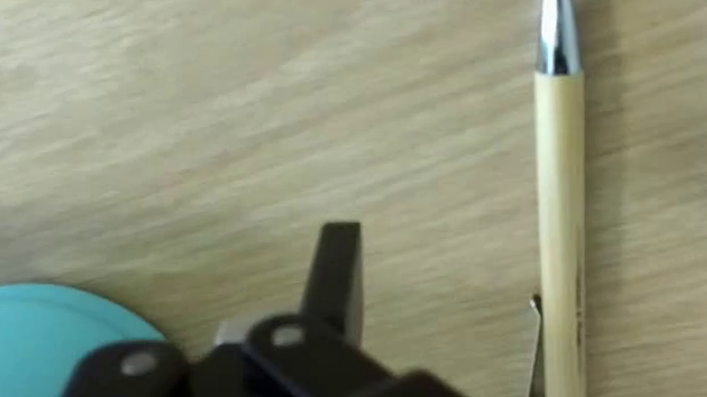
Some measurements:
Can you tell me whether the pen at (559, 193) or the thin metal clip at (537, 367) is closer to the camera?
pen
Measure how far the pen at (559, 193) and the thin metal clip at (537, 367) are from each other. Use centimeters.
5.7
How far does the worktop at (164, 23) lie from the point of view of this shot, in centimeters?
19.0
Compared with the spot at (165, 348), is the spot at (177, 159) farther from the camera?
Yes.
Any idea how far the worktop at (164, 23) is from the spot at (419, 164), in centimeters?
6.6
